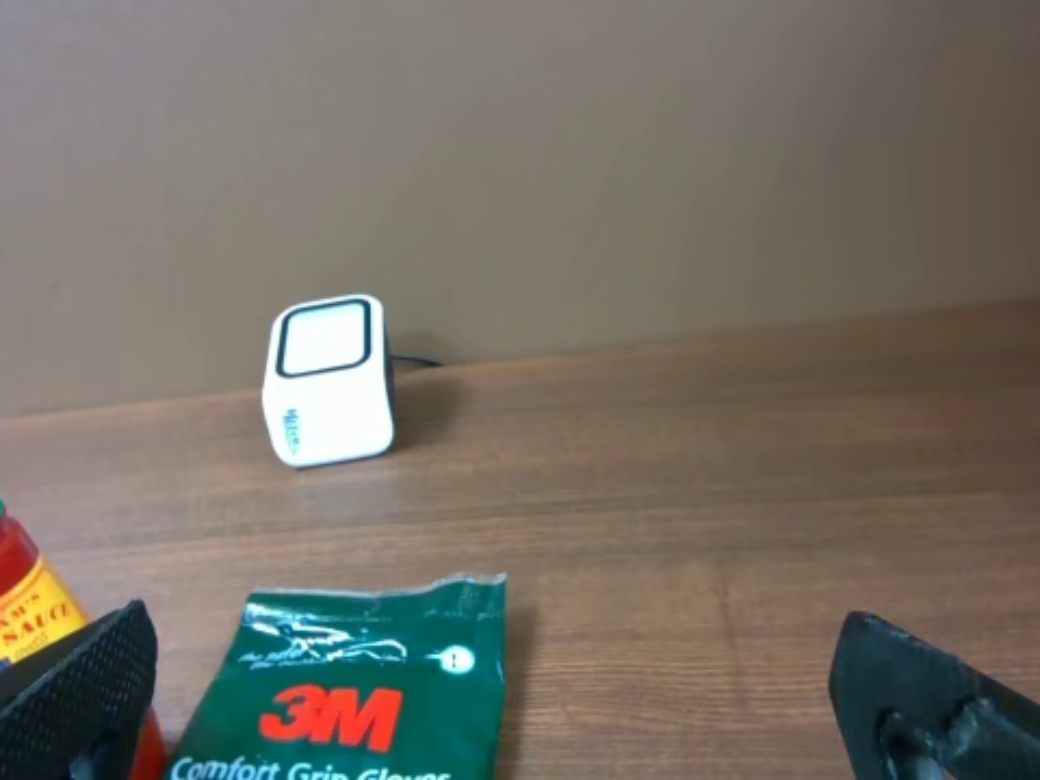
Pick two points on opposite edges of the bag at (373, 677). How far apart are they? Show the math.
Real size ≈ 13.3 cm
Endpoints: (217, 677), (503, 677)
Apparent size = 503 - 217 = 286 px
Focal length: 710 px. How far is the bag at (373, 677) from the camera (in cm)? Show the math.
Depth = focal length · real size / apparent size = 710 · 13.3 / 286 = 33.0 cm
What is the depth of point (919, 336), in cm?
54.4
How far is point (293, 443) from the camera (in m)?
0.504
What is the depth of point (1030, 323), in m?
0.533
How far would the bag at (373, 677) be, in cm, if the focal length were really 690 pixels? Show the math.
Depth = focal length · real size / apparent size = 690 · 13.3 / 286 = 32.1 cm
